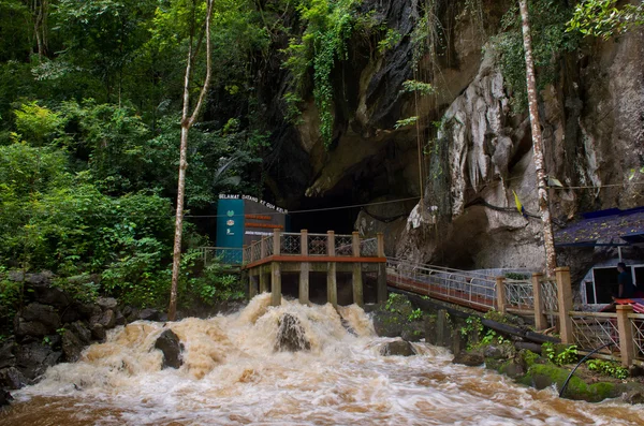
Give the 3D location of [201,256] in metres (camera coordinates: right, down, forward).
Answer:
(-4.73, 1.72, 16.84)

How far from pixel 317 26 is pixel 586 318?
15.2m

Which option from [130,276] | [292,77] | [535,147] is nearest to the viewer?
[535,147]

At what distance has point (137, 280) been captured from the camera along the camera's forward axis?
14.3m

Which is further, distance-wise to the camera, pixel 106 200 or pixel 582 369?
pixel 106 200

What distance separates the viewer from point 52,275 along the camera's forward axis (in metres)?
11.9

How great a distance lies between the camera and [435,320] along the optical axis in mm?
12875

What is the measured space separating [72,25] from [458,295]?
20685mm

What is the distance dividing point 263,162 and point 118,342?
12899 mm

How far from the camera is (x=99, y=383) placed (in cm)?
934

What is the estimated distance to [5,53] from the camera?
22.9 metres

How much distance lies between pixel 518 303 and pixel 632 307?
3512 millimetres

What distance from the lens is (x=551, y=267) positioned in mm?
10203

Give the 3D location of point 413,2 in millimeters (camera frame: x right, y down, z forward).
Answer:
(3459, -7931, 16203)

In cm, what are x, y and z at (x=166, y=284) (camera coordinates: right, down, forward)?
(-529, 245, 1465)

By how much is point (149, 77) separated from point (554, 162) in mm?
20803

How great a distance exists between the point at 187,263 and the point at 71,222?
4.04 meters

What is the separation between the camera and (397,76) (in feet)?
55.6

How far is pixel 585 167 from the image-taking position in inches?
538

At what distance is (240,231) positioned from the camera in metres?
19.6

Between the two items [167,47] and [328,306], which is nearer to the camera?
[328,306]

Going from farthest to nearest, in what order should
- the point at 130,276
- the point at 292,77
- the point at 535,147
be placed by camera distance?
the point at 292,77
the point at 130,276
the point at 535,147

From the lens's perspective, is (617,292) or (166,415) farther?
(617,292)
